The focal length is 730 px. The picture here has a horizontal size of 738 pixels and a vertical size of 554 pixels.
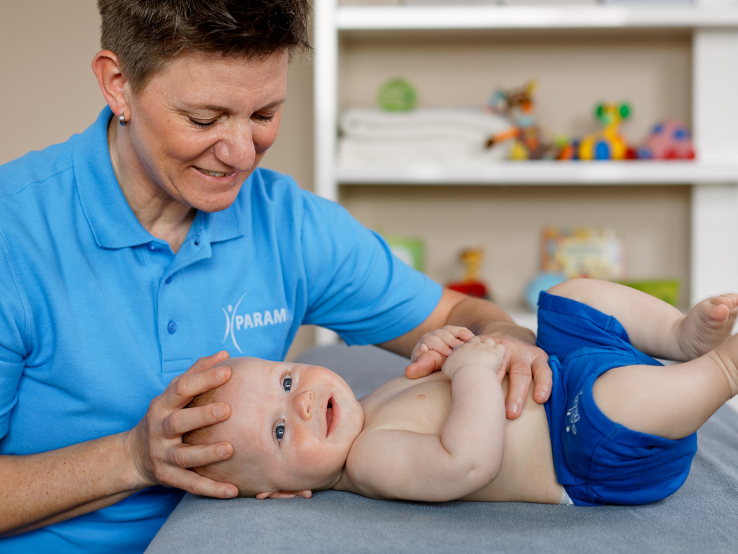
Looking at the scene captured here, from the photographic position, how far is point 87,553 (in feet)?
3.81

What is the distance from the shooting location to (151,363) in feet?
3.77

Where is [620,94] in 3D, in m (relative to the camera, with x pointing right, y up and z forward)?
(0.85, 0.62, 2.49)

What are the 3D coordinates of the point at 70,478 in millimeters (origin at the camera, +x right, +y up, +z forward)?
(-420, -284, 1028)

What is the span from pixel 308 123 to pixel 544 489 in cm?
182

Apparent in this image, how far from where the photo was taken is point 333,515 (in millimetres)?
970

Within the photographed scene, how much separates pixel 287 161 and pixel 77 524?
1.68 metres

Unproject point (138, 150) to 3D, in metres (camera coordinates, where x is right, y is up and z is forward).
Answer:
(-0.35, 0.19, 1.10)

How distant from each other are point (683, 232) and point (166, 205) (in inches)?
76.2

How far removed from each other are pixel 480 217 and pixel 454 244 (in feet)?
0.43

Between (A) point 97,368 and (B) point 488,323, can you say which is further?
(B) point 488,323

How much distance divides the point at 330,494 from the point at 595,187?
5.82 feet

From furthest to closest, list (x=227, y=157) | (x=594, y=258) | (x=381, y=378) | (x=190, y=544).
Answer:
(x=594, y=258) → (x=381, y=378) → (x=227, y=157) → (x=190, y=544)

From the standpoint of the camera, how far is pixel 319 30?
221 centimetres

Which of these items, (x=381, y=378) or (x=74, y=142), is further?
(x=381, y=378)

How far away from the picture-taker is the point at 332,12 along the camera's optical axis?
2211 millimetres

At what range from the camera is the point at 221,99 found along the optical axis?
100cm

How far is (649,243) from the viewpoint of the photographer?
2541mm

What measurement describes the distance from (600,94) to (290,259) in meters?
1.60

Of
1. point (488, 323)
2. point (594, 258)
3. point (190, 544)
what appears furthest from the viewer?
point (594, 258)

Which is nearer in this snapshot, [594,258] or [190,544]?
[190,544]

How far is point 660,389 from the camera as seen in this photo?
0.93m

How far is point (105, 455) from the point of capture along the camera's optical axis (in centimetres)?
104
